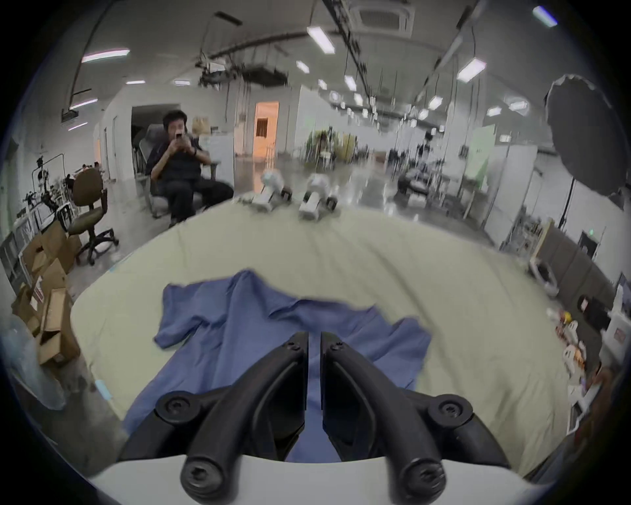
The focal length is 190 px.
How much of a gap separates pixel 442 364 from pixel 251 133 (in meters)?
7.966

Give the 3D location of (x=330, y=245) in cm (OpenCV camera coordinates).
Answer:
(4.8, -2.6, 59.9)

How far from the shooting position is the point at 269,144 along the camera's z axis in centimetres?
617.0

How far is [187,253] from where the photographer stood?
18.65 inches

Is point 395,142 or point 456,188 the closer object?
point 456,188

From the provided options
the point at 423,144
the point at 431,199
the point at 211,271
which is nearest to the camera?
the point at 211,271

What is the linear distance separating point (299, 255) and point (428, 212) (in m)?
3.306

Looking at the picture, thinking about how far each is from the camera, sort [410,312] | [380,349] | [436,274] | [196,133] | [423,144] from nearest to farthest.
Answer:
[380,349]
[410,312]
[436,274]
[196,133]
[423,144]

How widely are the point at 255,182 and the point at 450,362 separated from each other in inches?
152.17

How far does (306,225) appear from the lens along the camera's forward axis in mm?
711

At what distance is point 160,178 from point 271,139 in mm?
6329

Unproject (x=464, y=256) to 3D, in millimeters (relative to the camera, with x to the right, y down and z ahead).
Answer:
(669, 14, 664)

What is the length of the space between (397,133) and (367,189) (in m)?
3.909

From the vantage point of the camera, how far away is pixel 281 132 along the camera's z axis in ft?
19.309

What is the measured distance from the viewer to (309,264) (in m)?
0.502

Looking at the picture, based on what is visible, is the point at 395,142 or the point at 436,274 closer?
the point at 436,274

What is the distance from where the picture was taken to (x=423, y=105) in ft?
14.916

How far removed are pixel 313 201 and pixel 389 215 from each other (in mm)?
444

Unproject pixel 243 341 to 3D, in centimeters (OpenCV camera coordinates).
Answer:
(-12.5, 15.3, 28.6)

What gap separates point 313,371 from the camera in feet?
0.829

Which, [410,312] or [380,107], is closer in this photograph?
[410,312]

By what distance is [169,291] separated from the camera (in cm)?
31.9

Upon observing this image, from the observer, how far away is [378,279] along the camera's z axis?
477 mm
